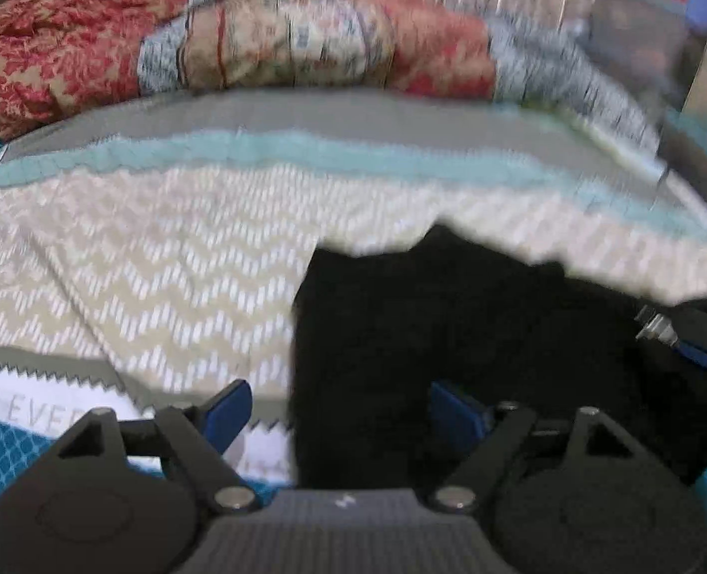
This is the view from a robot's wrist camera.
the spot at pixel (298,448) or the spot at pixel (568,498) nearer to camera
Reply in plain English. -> The spot at pixel (568,498) is closer to the camera.
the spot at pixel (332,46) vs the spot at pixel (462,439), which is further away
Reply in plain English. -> The spot at pixel (332,46) sits farther back.
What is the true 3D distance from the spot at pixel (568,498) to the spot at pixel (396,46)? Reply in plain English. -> ~655 mm
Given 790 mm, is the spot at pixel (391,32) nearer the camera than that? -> Yes
